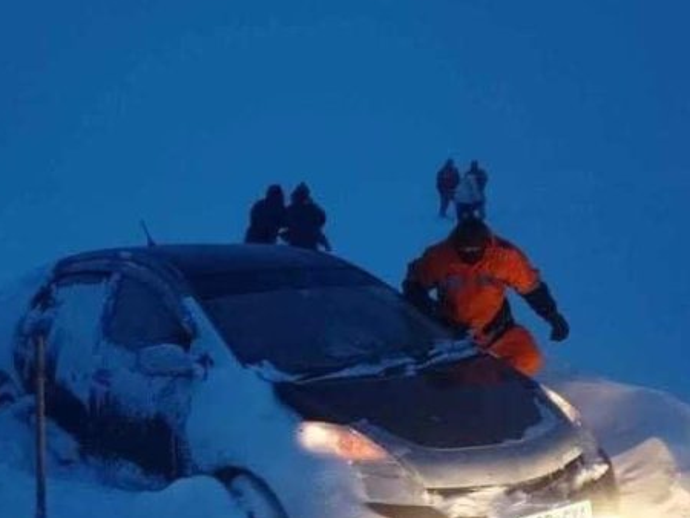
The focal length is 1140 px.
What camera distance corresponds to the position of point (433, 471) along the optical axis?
14.7 ft

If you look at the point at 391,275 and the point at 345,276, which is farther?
the point at 391,275

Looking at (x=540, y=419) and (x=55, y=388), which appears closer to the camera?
(x=540, y=419)

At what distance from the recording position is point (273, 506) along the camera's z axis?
460 centimetres

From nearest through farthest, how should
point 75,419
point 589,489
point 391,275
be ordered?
1. point 589,489
2. point 75,419
3. point 391,275

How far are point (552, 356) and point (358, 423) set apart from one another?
564 centimetres

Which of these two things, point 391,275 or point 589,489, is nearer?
point 589,489

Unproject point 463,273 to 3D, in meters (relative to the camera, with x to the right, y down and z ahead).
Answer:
(0.71, 0.09, 6.90)

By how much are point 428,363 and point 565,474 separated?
36.6 inches

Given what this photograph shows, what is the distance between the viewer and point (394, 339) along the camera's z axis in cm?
576

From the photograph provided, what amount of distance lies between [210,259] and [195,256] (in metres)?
0.09

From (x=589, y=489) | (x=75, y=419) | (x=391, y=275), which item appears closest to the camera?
(x=589, y=489)

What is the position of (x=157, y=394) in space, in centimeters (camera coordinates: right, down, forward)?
(-89, 64, 534)

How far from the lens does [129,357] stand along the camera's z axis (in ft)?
18.6

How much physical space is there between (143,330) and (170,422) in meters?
0.72

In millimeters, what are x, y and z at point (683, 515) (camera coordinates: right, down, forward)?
(1580, 1203, 5383)

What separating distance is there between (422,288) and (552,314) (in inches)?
35.1

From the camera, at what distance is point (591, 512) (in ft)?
16.0

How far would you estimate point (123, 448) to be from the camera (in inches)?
217

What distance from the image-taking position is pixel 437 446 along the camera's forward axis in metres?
4.61

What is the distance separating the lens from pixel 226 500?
4.63m

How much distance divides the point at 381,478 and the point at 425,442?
0.92ft

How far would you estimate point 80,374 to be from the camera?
19.4ft
